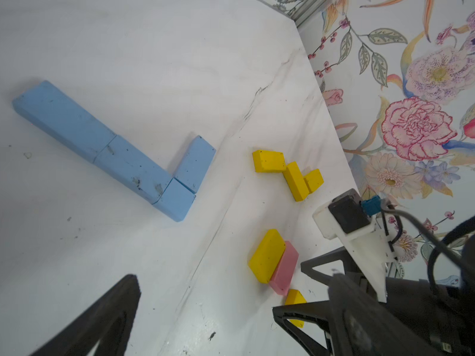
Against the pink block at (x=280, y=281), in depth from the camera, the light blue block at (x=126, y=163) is closer.
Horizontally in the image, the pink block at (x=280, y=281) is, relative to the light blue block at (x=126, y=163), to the right.
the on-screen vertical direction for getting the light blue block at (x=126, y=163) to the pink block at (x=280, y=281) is down
